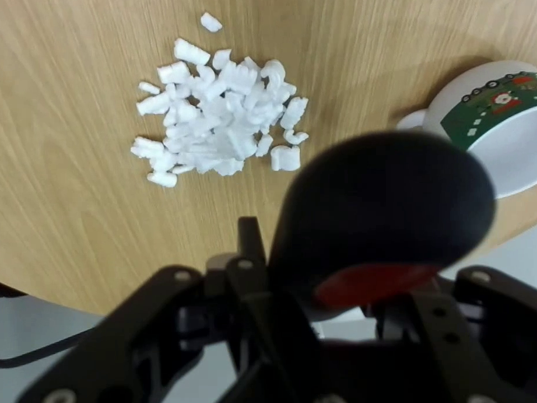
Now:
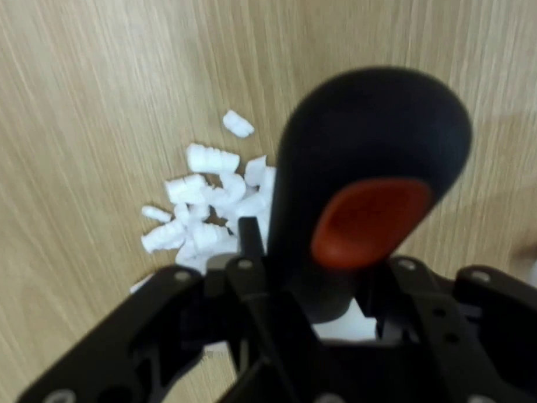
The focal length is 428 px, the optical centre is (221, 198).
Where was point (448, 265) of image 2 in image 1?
[347, 122]
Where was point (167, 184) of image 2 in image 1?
[158, 69]
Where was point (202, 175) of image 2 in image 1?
[184, 62]
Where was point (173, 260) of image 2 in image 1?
[158, 121]
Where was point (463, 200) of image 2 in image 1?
[360, 77]
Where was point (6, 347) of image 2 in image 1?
[30, 187]
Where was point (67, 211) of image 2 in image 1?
[80, 85]
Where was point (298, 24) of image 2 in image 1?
out of view
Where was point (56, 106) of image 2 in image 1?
[74, 5]
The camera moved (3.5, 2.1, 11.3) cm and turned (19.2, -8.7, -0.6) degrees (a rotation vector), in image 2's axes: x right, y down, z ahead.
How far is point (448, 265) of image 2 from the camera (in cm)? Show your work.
Match in image 1: (347, 122)
Lens distortion: small
With the camera's turn undone = (347, 122) rotated by (-19.2, 8.7, 0.6) degrees = (422, 269)
Shift in x = 422 − 448 = -26 px
Pixels from centre = 422 − 221 = 201 px
Depth = (focal length × move right − pixels from centre × move ahead) / shift = (428 × 3.5 − 201 × 11.3) / (-26) = (1498 − 2271.3) / (-26) = -773.3 / (-26) = 29.7 cm
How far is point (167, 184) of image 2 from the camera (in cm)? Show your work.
Match in image 1: (158, 69)
Lens distortion: small
With the camera's turn undone = (158, 69) rotated by (-19.2, 8.7, 0.6) degrees = (226, 217)
Shift in x = 226 − 167 = 59 px
Pixels from centre = 226 − 221 = 5 px
Depth = (focal length × move right − pixels from centre × move ahead) / shift = (428 × 3.5 − 5 × 11.3) / 59 = (1498 − 56.5) / 59 = 1441.5 / 59 = 24.4 cm
